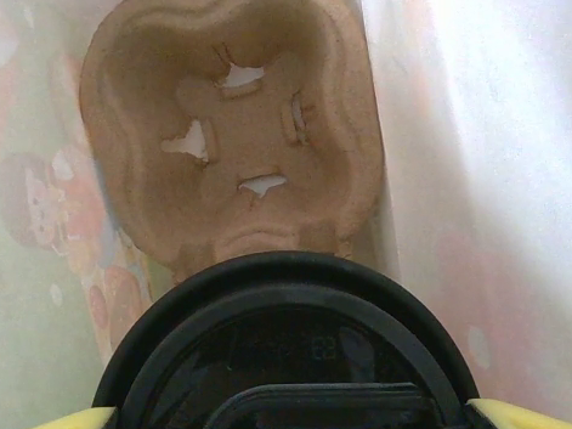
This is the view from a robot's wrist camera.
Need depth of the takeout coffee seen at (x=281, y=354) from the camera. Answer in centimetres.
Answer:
Roughly 8.5 centimetres
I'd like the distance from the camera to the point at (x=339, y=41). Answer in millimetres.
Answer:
Roughly 169 millimetres
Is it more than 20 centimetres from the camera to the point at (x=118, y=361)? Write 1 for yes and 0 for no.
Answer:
0
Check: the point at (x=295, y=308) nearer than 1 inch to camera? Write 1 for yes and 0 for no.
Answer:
0
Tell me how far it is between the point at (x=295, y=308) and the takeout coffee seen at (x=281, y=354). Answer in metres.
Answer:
Roughly 0.009 metres
